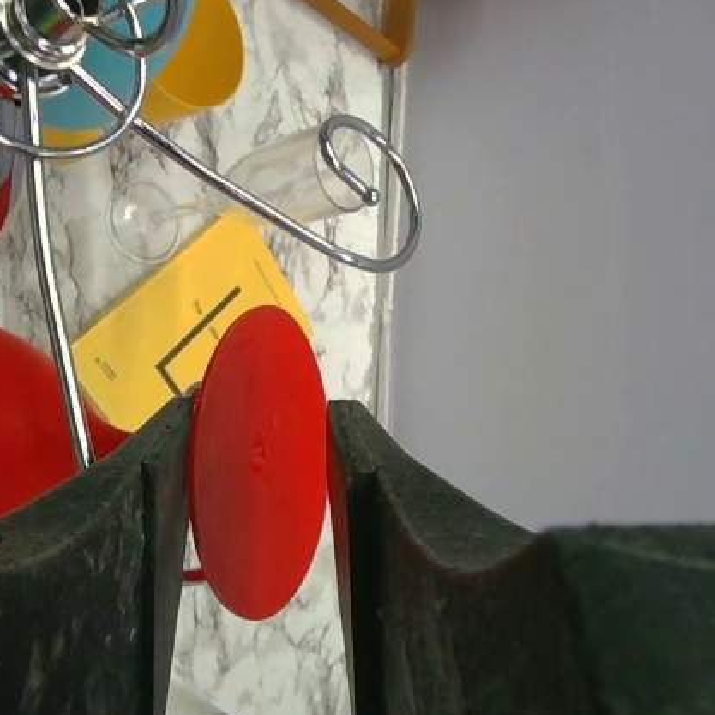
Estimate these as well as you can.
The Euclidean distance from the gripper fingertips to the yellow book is 38 centimeters.
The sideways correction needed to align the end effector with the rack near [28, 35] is 5 centimeters to the left.
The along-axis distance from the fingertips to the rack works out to 6 centimeters.
